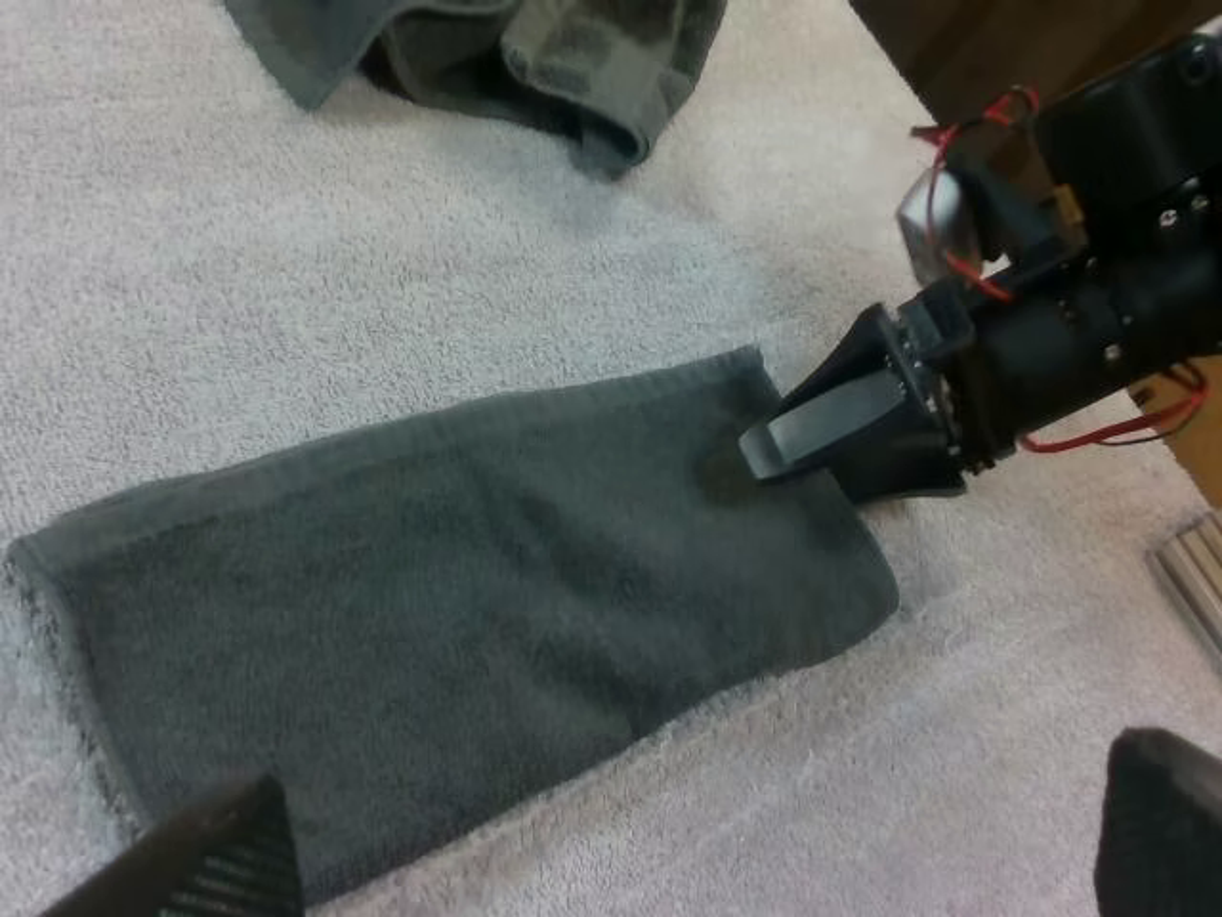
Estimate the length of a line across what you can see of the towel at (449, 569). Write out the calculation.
True size ≈ 13.3 cm
Edges: (382, 426), (551, 786)
Apparent size = √((551 - 382)² + (786 - 426)²) = 398 px
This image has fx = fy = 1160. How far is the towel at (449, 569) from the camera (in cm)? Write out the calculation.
Depth = focal length × true size / apparent size = 1160 × 13.3 / 398 = 38.8 cm
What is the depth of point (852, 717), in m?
0.446
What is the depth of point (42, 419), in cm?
36.0
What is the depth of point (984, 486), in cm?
55.2
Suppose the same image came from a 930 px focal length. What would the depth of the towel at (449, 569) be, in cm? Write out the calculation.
Depth = focal length × true size / apparent size = 930 × 13.3 / 398 = 31.1 cm
